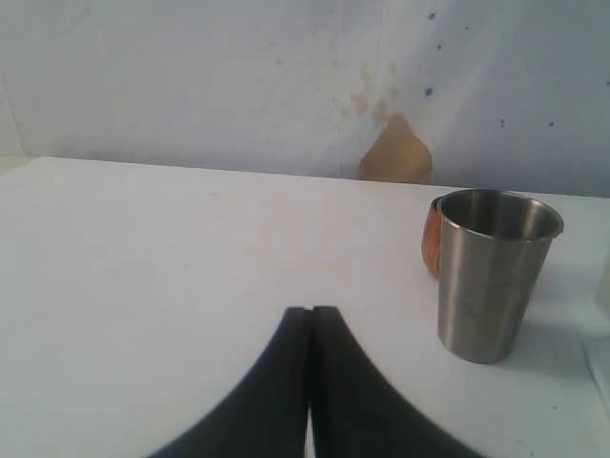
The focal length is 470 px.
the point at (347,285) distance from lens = 46.4 cm
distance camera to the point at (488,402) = 33.9 cm
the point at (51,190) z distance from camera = 64.8 cm
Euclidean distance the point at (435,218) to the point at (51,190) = 51.4 cm
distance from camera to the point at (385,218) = 60.0 cm
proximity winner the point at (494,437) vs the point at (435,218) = the point at (494,437)
